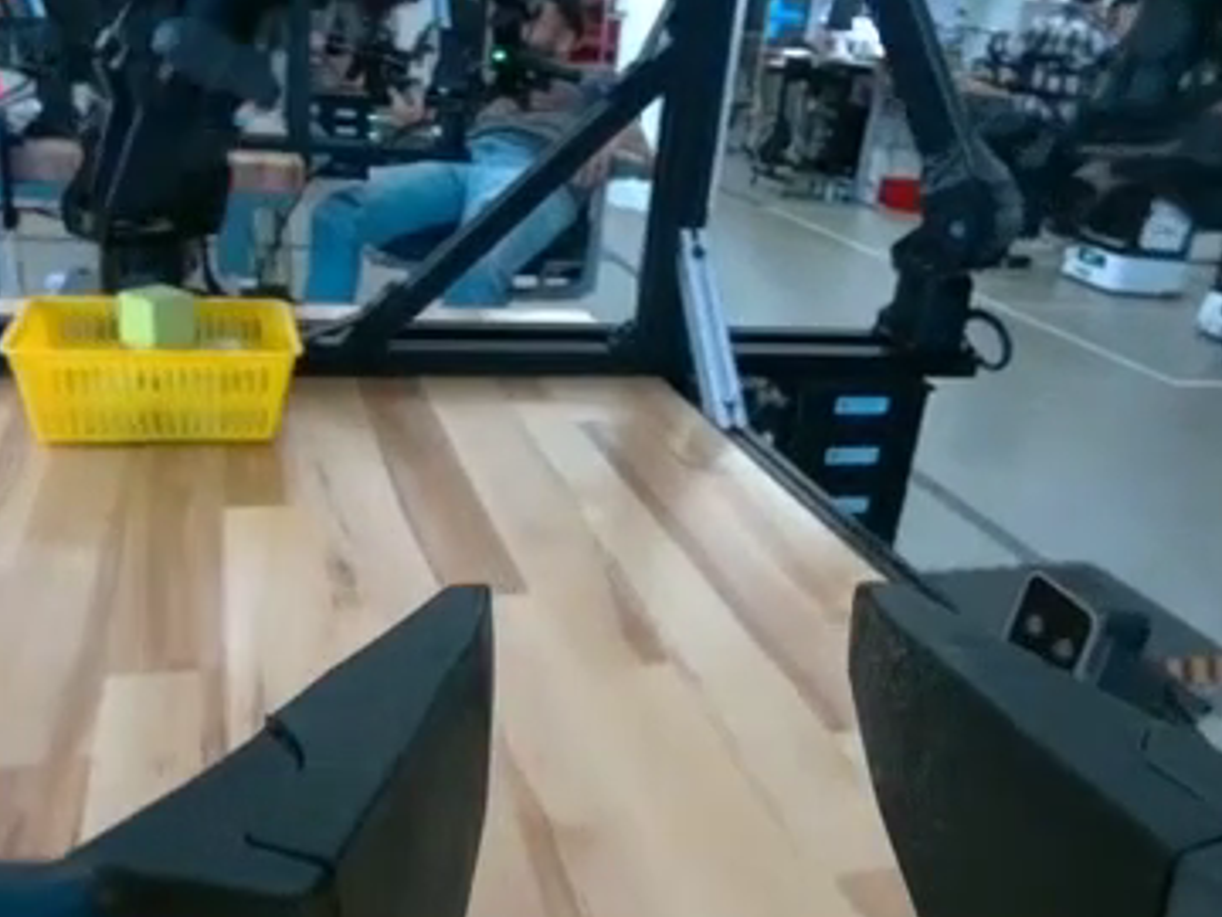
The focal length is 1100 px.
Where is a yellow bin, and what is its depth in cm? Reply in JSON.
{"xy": [110, 392], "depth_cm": 59.1}
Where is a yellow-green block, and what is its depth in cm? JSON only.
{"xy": [154, 303], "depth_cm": 62.0}
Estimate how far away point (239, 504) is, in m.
0.556
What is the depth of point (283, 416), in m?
0.679
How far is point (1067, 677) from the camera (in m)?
0.083
